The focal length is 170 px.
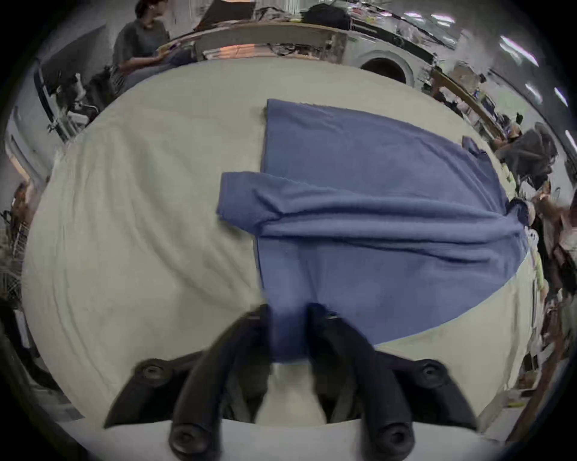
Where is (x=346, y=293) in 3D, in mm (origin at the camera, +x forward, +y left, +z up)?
(138, -51, -55)

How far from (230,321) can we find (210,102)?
30.3 centimetres

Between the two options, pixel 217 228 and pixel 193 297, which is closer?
pixel 193 297

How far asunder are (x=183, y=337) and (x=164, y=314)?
0.023 m

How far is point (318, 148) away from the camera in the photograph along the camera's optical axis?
0.165 meters

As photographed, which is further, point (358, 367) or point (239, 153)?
point (239, 153)

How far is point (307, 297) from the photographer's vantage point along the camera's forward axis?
0.130 m

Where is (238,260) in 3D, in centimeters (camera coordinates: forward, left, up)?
(11.7, 3.6, -2.1)

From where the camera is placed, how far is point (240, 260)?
117 millimetres

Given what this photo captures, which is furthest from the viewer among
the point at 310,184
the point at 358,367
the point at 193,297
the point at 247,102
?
the point at 247,102

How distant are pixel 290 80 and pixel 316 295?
382 mm

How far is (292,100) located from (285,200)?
0.631 feet

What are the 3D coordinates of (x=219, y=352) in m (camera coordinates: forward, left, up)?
(0.071, 0.037, -0.065)

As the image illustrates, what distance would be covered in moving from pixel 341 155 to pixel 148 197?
20.3cm

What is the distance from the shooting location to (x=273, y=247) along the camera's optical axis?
0.139m

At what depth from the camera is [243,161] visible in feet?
0.499

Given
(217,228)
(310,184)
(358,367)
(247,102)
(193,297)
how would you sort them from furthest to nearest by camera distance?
(247,102), (310,184), (217,228), (193,297), (358,367)

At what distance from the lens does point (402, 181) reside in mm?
157

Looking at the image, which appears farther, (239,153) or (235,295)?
(239,153)

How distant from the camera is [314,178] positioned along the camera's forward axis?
0.485ft

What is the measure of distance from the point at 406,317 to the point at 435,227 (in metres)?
0.102

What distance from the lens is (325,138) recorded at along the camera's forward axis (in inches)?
6.78

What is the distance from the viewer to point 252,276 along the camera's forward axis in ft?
0.376
